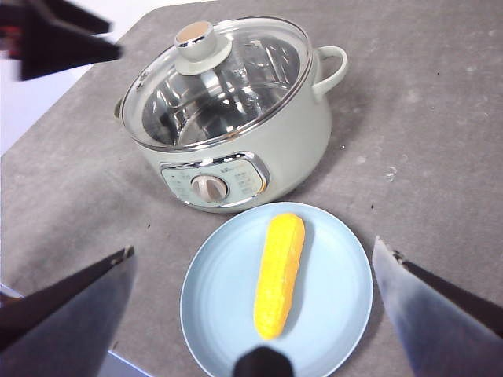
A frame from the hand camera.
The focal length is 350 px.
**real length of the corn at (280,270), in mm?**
I'd guess 131 mm.

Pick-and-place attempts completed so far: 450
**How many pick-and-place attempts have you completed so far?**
450 attempts.

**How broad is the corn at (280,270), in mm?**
About 38 mm across.

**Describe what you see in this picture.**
An electric pot with a glass lid stands on a grey-brown surface beside a pale blue plate holding a long yellow item that looks like corn, with blurry dark gripper parts at the edges.

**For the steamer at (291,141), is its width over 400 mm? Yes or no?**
no

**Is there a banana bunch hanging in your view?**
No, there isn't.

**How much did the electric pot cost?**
I can't tell its price from a photo.

